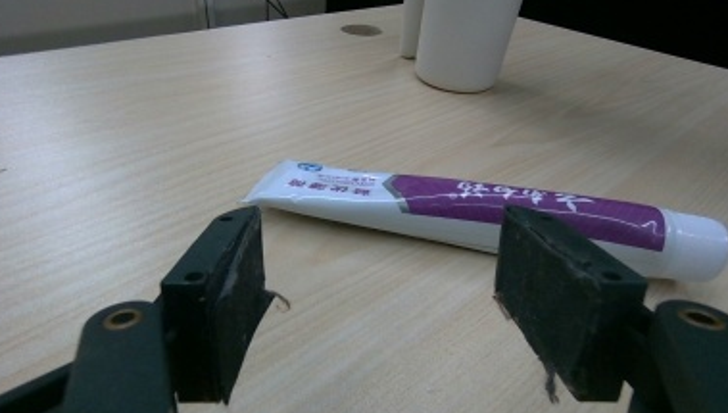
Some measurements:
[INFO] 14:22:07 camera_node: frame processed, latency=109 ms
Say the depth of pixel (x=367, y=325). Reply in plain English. It's 15.3 centimetres away.
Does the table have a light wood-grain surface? Yes, it does.
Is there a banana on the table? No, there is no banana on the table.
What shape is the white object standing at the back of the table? It is roughly cylindrical, like a cup.
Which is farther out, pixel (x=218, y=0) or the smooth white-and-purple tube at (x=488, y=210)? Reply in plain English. Pixel (x=218, y=0) lies farther out.
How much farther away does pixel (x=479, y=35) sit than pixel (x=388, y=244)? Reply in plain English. It's 12.0 centimetres deeper.
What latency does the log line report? 109 ms
